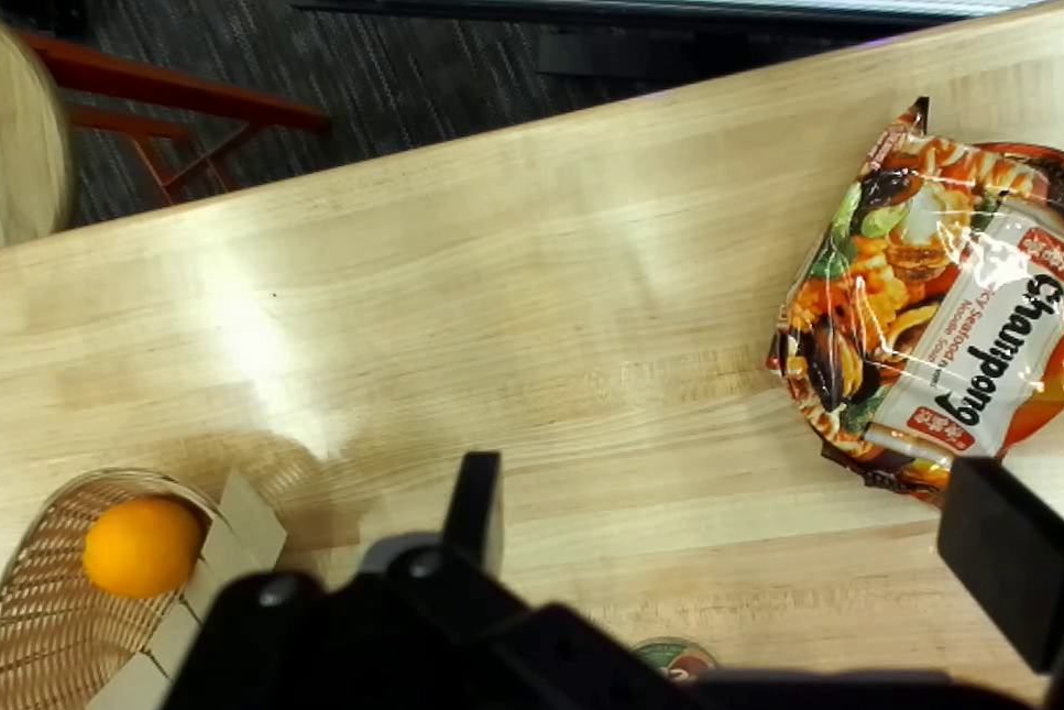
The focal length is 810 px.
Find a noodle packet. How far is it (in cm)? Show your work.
Pixel: (978, 257)
Edge pixels: (856, 470), (1047, 147)
Apparent size = sqrt((1047 - 856)^2 + (470 - 147)^2) = 375 px
Real size ≈ 16.4 cm
Depth = focal length * real size / apparent size = 810 * 16.4 / 375 = 35.4 cm
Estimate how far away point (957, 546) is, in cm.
15.4
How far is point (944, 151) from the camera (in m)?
0.352
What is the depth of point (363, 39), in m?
1.370
